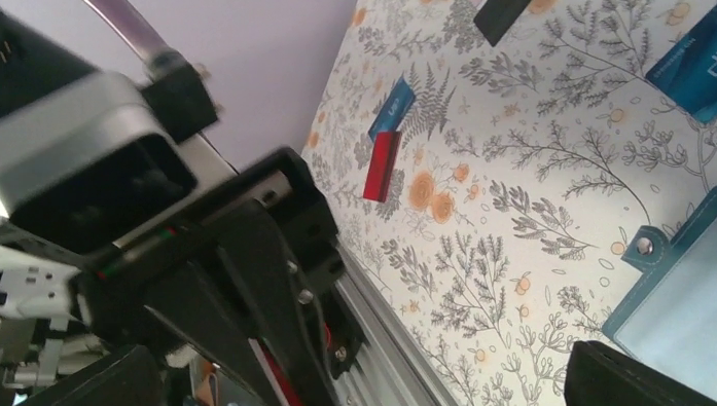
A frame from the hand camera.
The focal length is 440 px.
the spot at pixel [551, 261] vs the spot at pixel [457, 293], which is further away the spot at pixel [457, 293]
depth check: the spot at pixel [142, 28] beyond the spot at pixel [601, 40]? no
Tell me if the spot at pixel [586, 59] is nearer to the camera than 62 centimeters. yes
the camera and the spot at pixel [112, 211] less than 20 centimeters apart? yes
